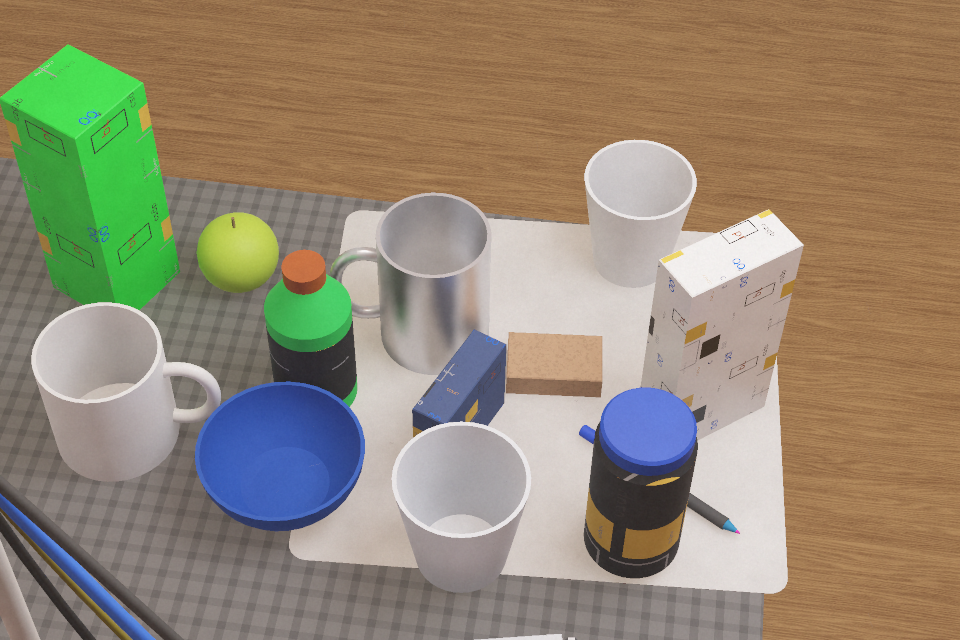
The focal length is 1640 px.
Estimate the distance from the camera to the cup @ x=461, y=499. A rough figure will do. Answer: 115 cm
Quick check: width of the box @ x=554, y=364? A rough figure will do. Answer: 5 cm
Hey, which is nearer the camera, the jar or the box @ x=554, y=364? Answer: The jar
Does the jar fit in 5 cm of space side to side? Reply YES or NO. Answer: NO
